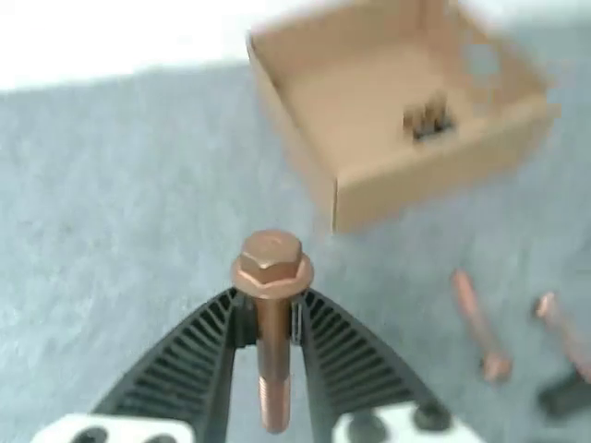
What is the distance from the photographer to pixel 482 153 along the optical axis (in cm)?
31.6

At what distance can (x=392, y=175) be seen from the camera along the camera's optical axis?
28.6 cm

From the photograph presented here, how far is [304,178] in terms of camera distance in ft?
1.164

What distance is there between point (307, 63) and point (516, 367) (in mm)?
318

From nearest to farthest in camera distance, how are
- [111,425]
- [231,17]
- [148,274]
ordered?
[111,425]
[148,274]
[231,17]

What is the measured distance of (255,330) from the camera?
117 mm

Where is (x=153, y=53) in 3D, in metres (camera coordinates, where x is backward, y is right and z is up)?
(-0.445, -0.150, 0.179)

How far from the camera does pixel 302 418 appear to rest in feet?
0.865

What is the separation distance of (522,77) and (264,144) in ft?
0.737

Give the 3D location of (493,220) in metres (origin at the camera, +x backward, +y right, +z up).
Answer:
(-0.337, 0.160, 0.001)

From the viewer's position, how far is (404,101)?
40.9 centimetres

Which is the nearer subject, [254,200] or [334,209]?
[334,209]

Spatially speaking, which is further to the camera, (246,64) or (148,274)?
(246,64)

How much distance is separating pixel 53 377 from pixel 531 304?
336 mm

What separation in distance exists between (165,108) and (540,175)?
0.353 meters

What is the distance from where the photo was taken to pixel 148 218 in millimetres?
350

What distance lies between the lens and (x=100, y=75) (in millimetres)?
452

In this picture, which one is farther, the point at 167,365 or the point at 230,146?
the point at 230,146

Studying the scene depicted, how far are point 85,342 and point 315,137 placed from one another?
0.252 metres

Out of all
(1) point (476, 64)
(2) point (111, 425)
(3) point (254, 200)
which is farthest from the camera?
(1) point (476, 64)

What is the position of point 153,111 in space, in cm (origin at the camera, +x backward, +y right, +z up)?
(-41.8, -14.1, 11.1)

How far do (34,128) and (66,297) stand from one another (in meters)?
0.199

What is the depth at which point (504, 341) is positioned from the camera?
286 millimetres
